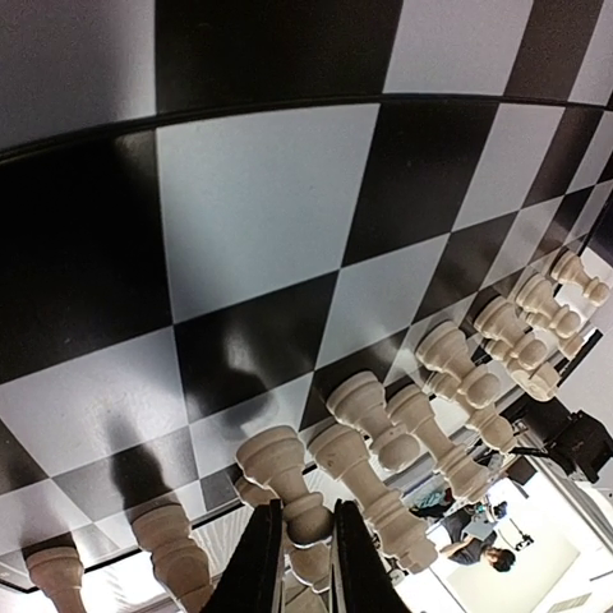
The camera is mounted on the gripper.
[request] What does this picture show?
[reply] A close, tilted view of a black and white checkered board with cream chess pieces on it, the tips of a dark gripper around one piece, and a room with a person in the background.
[request] What move in the gripper's own frame would carry the fingertips to the board near (x=254, y=217) (inches)? Round it.
[reply] Left by 0 inches / up by 3 inches / back by 0 inches
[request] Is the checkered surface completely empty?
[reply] No, there are pieces on it.
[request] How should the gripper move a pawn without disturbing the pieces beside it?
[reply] Grip it gently by its rounded head and lift it straight up off the board before moving it sideways.
